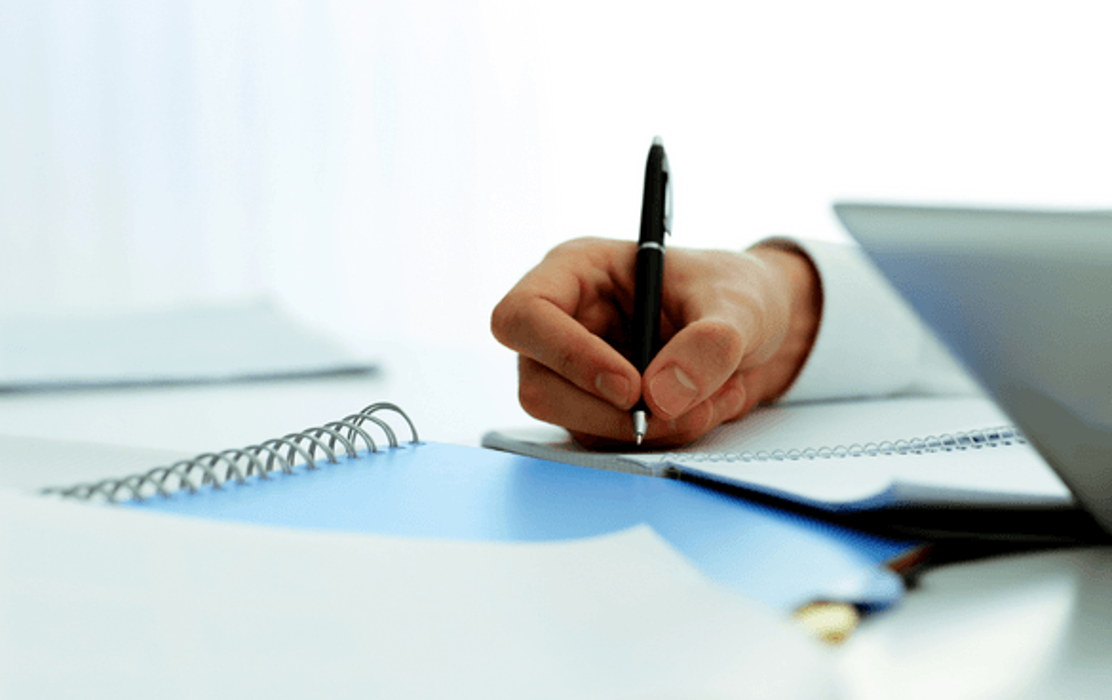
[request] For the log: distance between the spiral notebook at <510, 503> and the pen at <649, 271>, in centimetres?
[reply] About 15.7 centimetres, straight-line.
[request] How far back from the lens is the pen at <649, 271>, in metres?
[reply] It's roughly 0.525 metres from the lens.
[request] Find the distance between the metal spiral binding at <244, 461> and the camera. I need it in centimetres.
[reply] The depth is 42.6 centimetres.
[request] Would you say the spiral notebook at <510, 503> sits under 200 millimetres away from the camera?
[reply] no
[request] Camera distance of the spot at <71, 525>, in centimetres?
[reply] About 30.9 centimetres.
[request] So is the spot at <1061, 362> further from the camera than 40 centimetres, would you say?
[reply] no
